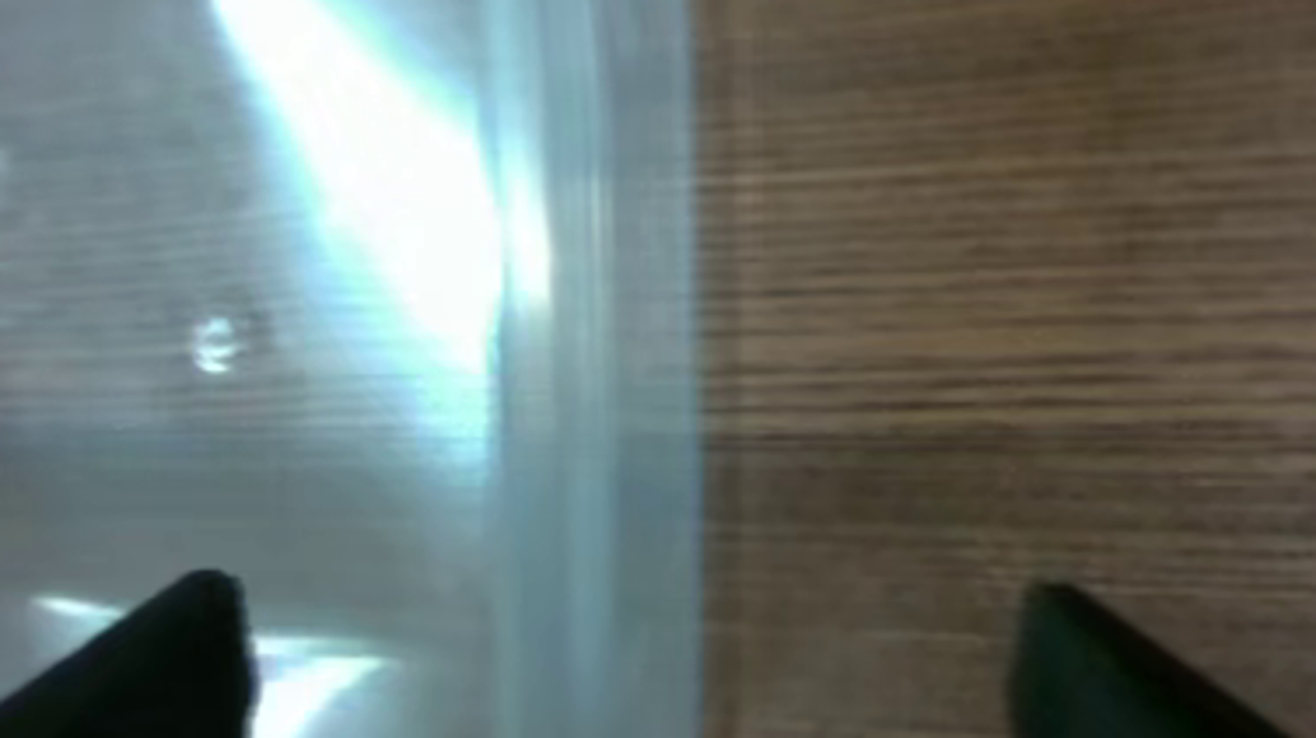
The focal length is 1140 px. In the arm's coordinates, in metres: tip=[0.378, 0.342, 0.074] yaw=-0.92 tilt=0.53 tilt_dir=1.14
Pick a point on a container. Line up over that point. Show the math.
Container: at (106, 162)
Going straight down, the gripper lands at: (781, 456)
Gap right in the picture ≈ -0.129 m
Gap up in the picture ≈ 0.048 m
Picture right, in the arm's axes = (cos(yaw), sin(yaw)) = (cos(-0.92), sin(-0.92)) = (0.606, -0.796)
Picture up, in the arm's axes = (-sin(yaw), cos(yaw)) = (0.796, 0.606)
Move = gap right × picture right + gap up × picture up = -0.129 × (0.606, -0.796) + 0.048 × (0.796, 0.606) = (-0.040, 0.132) m
Target = tip + move = (0.378, 0.342) + (-0.040, 0.132) = (0.338, 0.474) m
Distance to move = √((-0.040)² + 0.132²) = 0.138 m
Lined up already (within 0.02 m)? 0.138 ≥ 0.02, so no
